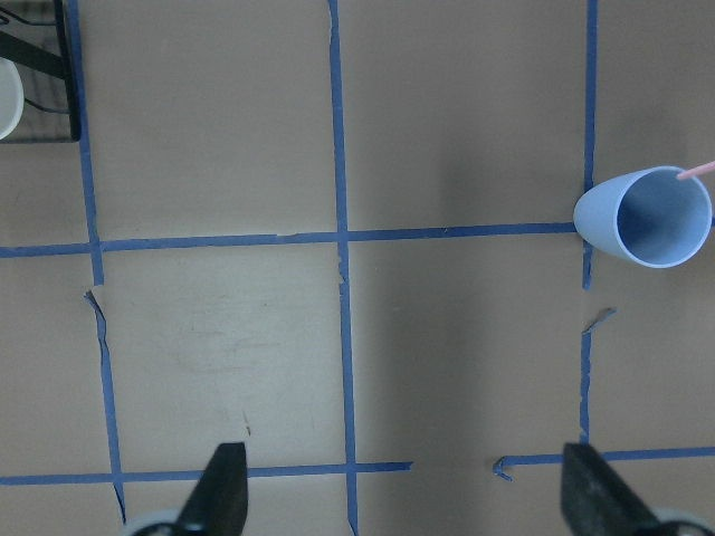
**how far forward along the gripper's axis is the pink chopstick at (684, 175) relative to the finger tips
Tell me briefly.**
Roughly 251 millimetres.

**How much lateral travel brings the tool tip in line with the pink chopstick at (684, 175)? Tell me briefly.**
Close to 239 millimetres right.

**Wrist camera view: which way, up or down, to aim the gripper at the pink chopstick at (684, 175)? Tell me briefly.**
Up, in the image.

